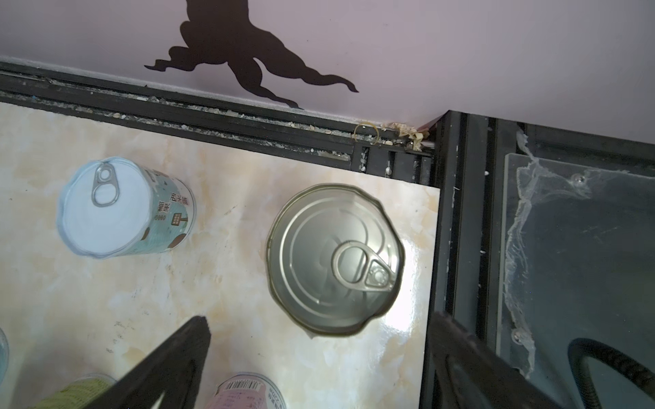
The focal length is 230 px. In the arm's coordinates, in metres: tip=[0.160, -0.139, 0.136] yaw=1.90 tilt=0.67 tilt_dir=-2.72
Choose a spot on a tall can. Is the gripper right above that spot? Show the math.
Tall can: pixel (249, 391)
Going straight down, the gripper lands at: (324, 279)
Error right in the image ~ -0.060 m
Error up in the image ~ -0.078 m
Image right, in the arm's axes = (cos(yaw), sin(yaw)) = (cos(1.90), sin(1.90)) = (-0.323, 0.946)
Image up, in the arm's axes = (-sin(yaw), cos(yaw)) = (-0.946, -0.323)
Move = error right * image right + error up * image up = -0.060 * (-0.323, 0.946) + (-0.078) * (-0.946, -0.323) = (0.093, -0.032) m
Target = tip + move = (0.160, -0.139) + (0.093, -0.032) = (0.253, -0.171) m
Distance to move = sqrt(0.093**2 + (-0.032)**2) = 0.098 m
Lined up (within 0.02 m)? 0.098 >= 0.02, so no
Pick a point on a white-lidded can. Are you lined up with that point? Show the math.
White-lidded can: pixel (126, 209)
Going straight down, the gripper lands at: (324, 279)
Error right in the image ~ -0.149 m
Error up in the image ~ 0.055 m
Image right, in the arm's axes = (cos(yaw), sin(yaw)) = (cos(1.90), sin(1.90)) = (-0.323, 0.946)
Image up, in the arm's axes = (-sin(yaw), cos(yaw)) = (-0.946, -0.323)
Move = error right * image right + error up * image up = -0.149 * (-0.323, 0.946) + 0.055 * (-0.946, -0.323) = (-0.004, -0.159) m
Target = tip + move = (0.160, -0.139) + (-0.004, -0.159) = (0.156, -0.298) m
Distance to move = sqrt((-0.004)**2 + (-0.159)**2) = 0.159 m
Lined up (within 0.02 m)? 0.159 >= 0.02, so no
